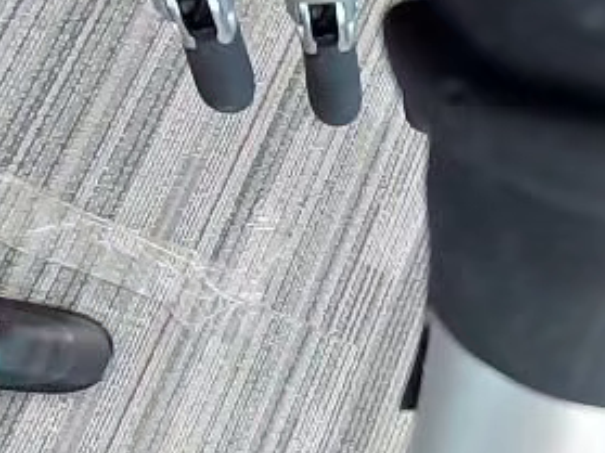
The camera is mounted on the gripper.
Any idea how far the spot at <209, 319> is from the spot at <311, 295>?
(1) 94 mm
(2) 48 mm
1
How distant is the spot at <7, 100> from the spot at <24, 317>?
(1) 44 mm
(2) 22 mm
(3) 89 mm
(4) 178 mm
4
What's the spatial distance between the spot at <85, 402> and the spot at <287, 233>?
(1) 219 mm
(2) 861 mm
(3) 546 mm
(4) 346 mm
1
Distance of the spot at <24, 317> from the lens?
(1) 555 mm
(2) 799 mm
1
